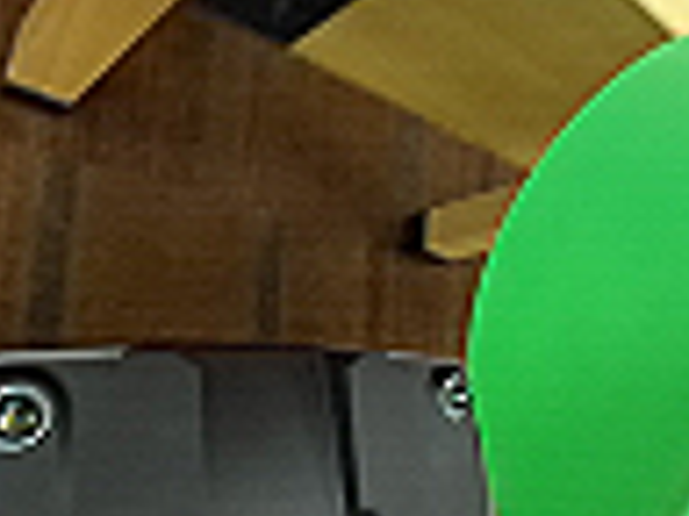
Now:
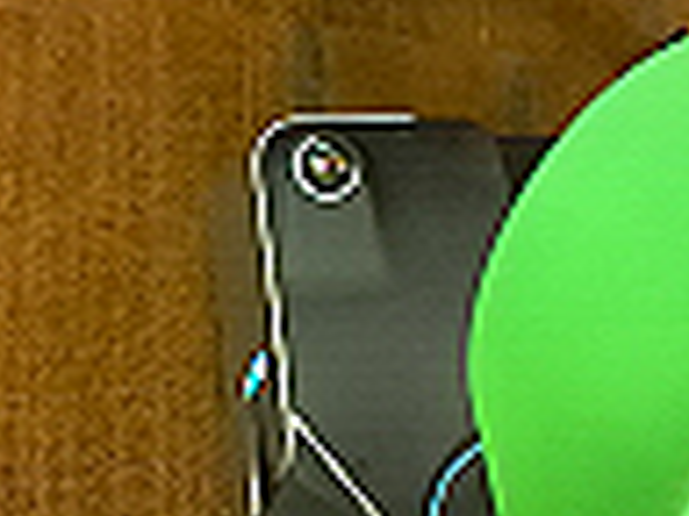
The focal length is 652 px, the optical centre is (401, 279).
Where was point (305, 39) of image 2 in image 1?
[59, 176]
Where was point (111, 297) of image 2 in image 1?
out of view
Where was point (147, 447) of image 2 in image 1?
out of view
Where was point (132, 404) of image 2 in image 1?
out of view
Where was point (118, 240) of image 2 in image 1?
out of view
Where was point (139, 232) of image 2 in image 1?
out of view
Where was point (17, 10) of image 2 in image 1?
out of view
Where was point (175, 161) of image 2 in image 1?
out of view
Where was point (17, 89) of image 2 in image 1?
out of view
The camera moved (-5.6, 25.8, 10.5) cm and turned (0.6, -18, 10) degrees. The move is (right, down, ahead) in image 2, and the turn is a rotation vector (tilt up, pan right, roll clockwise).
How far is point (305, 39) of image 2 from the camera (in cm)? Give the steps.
In image 1: (59, 176)
Lens distortion: small
Without the rotation = (59, 176) rotated by (-0.6, 18, -10) degrees = (279, 231)
Disparity in y = 231 - 39 = 192 px
Pixels from centre = 231 - 279 = -48 px
Depth = (focal length · move down - pixels from centre · move ahead) / disparity = (652 · 25.8 - (-48) · 10.5) / 192 = (16821.6 - (-504)) / 192 = 17325.6 / 192 = 90.2 cm
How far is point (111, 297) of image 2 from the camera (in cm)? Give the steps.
In image 1: out of view, so can't triangulate
Depth ≈ 74.0 cm
